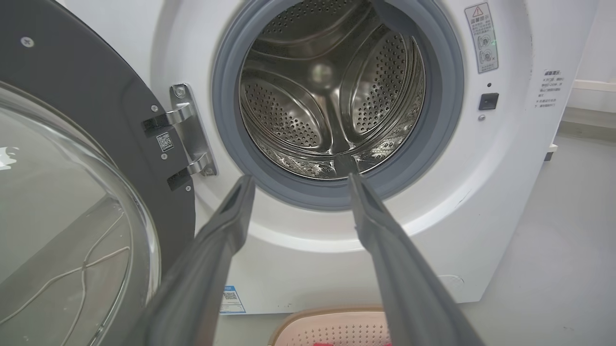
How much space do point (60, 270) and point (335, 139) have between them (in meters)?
0.681

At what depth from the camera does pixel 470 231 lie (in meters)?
0.410

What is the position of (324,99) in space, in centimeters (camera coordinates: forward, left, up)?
(71.4, -5.4, 20.6)

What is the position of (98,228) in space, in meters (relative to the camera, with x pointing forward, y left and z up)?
(0.228, 0.205, -0.061)

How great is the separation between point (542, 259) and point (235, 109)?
86.4cm

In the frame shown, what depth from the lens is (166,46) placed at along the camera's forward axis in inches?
11.43

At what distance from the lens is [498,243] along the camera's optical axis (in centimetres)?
42.7

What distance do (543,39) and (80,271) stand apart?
0.570m

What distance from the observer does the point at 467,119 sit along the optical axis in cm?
33.2

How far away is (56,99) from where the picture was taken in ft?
0.632

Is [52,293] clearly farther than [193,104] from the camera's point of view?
No

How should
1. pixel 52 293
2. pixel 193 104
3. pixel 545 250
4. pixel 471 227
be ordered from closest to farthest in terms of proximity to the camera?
pixel 52 293, pixel 193 104, pixel 471 227, pixel 545 250

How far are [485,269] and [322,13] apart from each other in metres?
0.691

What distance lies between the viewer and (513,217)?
15.51 inches

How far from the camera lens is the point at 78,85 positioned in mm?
206

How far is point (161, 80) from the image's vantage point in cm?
30.9

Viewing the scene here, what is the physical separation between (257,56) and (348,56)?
0.822ft

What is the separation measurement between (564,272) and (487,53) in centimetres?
66.9

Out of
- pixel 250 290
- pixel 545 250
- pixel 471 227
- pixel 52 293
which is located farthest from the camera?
pixel 545 250

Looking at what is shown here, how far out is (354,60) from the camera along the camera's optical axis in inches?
25.99

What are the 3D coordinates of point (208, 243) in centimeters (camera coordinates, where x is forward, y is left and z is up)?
(7.5, 3.1, -2.4)

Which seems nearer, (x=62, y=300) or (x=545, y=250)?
(x=62, y=300)

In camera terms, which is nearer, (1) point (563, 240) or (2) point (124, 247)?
(2) point (124, 247)
